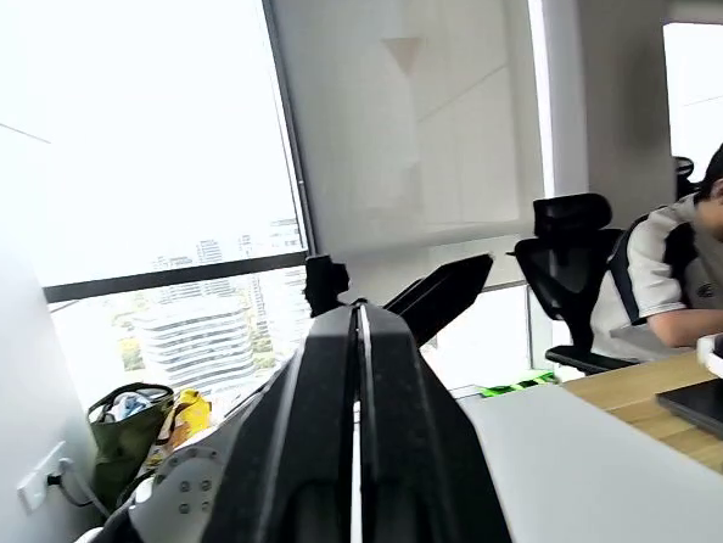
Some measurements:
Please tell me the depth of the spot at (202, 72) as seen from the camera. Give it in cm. 132.8 centimetres
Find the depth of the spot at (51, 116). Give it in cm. 122.6 centimetres
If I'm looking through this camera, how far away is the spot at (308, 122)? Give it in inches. 56.0 inches
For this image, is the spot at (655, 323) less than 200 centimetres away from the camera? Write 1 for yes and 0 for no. 1
